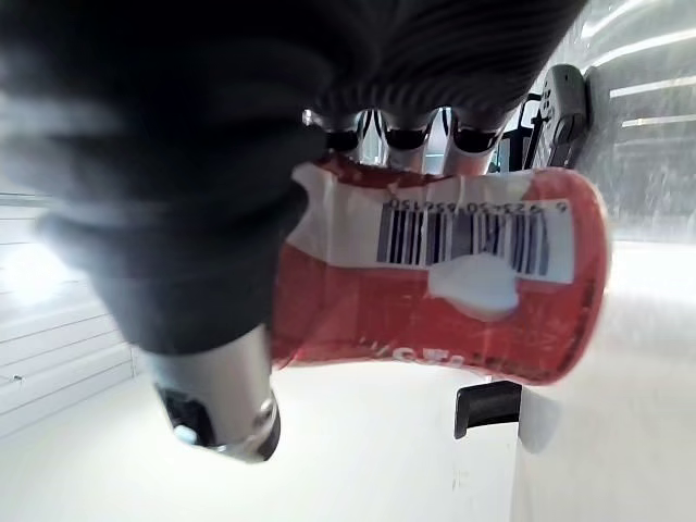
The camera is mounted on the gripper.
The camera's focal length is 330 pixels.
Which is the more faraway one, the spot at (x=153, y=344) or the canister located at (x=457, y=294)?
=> The canister located at (x=457, y=294) sits farther back.
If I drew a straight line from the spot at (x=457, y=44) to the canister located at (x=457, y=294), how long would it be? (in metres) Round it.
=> About 0.06 m apart.
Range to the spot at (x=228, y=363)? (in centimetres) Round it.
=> Close to 7 cm.
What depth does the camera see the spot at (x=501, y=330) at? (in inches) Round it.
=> Maybe 3 in.
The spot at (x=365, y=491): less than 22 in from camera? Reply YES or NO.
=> NO
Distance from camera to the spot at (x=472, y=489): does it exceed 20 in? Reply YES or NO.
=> YES
